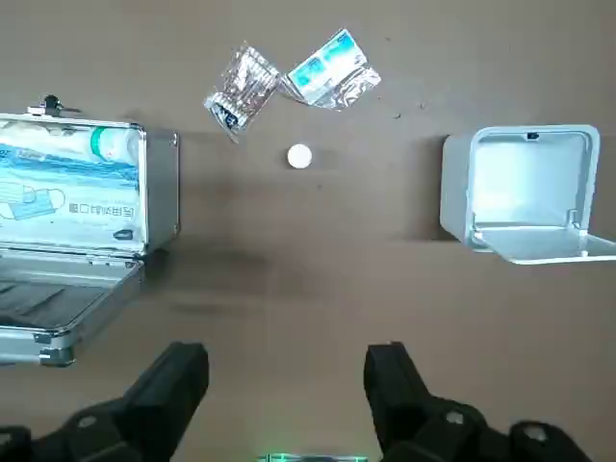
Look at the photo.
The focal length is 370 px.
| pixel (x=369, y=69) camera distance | 51.4 centimeters |
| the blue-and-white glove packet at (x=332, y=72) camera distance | 51.6 centimeters |
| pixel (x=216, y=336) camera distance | 60.9 centimeters |
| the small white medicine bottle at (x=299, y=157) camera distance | 53.2 centimeters |
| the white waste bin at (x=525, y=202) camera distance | 54.4 centimeters |
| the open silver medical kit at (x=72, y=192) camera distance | 44.5 centimeters |
